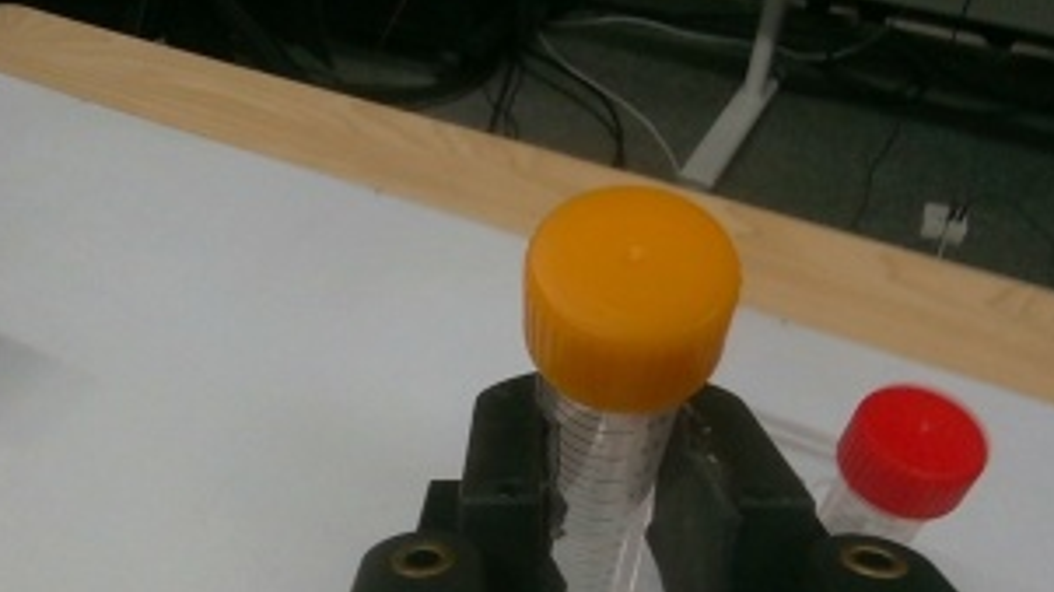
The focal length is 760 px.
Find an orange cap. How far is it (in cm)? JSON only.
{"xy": [632, 299], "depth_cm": 5.7}
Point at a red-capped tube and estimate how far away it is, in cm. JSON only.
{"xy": [912, 453], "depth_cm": 11.9}
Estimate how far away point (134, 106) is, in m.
0.460
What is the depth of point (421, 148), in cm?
43.4
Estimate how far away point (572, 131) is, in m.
1.558
